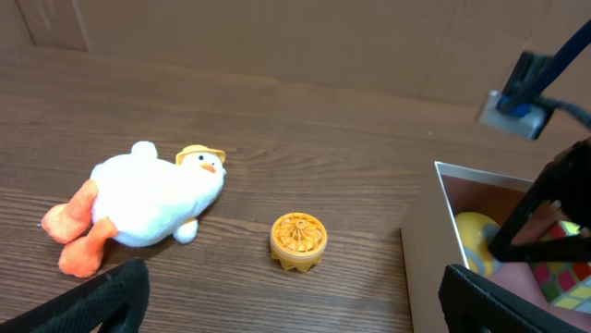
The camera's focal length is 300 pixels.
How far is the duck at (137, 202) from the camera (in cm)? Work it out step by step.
True span ≈ 8.0 cm
Endpoints: (121, 154), (152, 244)
Span in pixels = √((152 − 121)² + (244 − 154)²) = 95 px
Depth = focal length × true span / span in pixels = 300 × 8.0 / 95 = 25.3 cm
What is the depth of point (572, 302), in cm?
26.2
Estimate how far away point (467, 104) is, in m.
0.604
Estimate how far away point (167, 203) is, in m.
0.246
